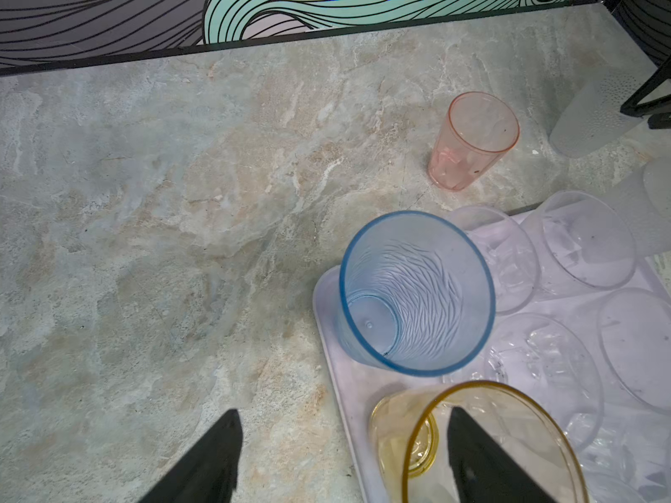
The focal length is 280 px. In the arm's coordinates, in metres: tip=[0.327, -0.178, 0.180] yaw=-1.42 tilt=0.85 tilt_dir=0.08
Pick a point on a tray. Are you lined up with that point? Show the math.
Tray: pixel (363, 385)
Spot straight below the gripper: (325, 396)
Error right in the image ~ 0.035 m
Error up in the image ~ 0.009 m
Image right, in the arm's axes = (cos(yaw), sin(yaw)) = (cos(-1.42), sin(-1.42)) = (0.150, -0.989)
Image up, in the arm's axes = (-sin(yaw), cos(yaw)) = (0.989, 0.150)
Move = error right * image right + error up * image up = 0.035 * (0.150, -0.989) + 0.009 * (0.989, 0.150) = (0.014, -0.033) m
Goal = tip + move = (0.327, -0.178) + (0.014, -0.033) = (0.341, -0.211) m
Distance to move = sqrt(0.014**2 + (-0.033)**2) = 0.036 m
Lined up (within 0.02 m)? 0.036 >= 0.02, so no
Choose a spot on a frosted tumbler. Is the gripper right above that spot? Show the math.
Frosted tumbler: pixel (427, 266)
Spot straight below the gripper: (325, 396)
Error right in the image ~ 0.063 m
Error up in the image ~ 0.078 m
Image right, in the arm's axes = (cos(yaw), sin(yaw)) = (cos(-1.42), sin(-1.42)) = (0.150, -0.989)
Image up, in the arm's axes = (-sin(yaw), cos(yaw)) = (0.989, 0.150)
Move = error right * image right + error up * image up = 0.063 * (0.150, -0.989) + 0.078 * (0.989, 0.150) = (0.087, -0.051) m
Goal = tip + move = (0.327, -0.178) + (0.087, -0.051) = (0.414, -0.229) m
Distance to move = sqrt(0.087**2 + (-0.051)**2) = 0.101 m
Lined up (within 0.02 m)? 0.101 >= 0.02, so no
